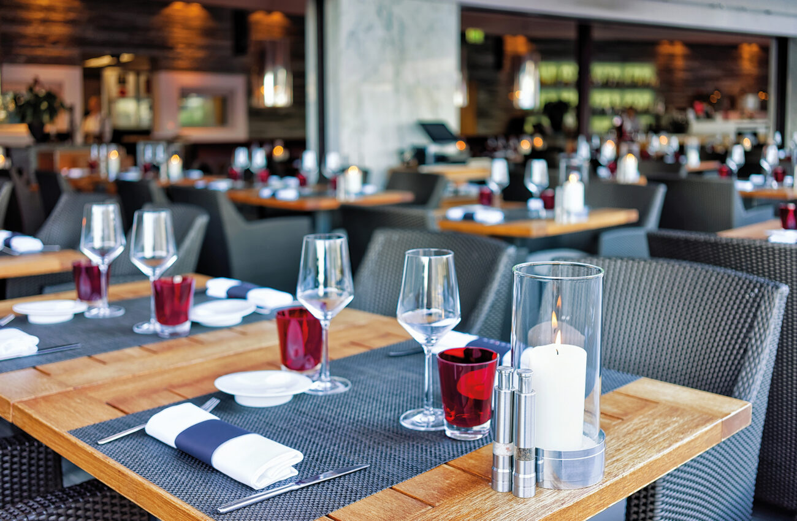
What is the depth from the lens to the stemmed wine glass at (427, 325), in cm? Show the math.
Edges: (428, 248), (428, 431)
Real size across the view ≈ 27.2 cm
Apparent size = 431 - 248 = 183 px
Focal length ≈ 820 px
Distance from the camera = focal length * real size / apparent size = 820 * 27.2 / 183 = 121.9 cm
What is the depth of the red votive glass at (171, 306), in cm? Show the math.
Edges: (173, 276), (173, 337)
Real size across the view ≈ 12.8 cm
Apparent size = 337 - 276 = 61 px
Distance from the camera = focal length * real size / apparent size = 820 * 12.8 / 61 = 172.1 cm
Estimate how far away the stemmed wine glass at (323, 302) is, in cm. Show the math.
Edges: (326, 233), (326, 394)
Real size across the view ≈ 27.6 cm
Apparent size = 394 - 233 = 161 px
Distance from the camera = focal length * real size / apparent size = 820 * 27.6 / 161 = 140.6 cm
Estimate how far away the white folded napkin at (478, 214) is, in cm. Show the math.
Edges: (446, 210), (504, 217)
Real size across the view ≈ 27.1 cm
Apparent size = sqrt((504 - 446)^2 + (217 - 210)^2) = 58 px
Distance from the camera = focal length * real size / apparent size = 820 * 27.1 / 58 = 383.1 cm
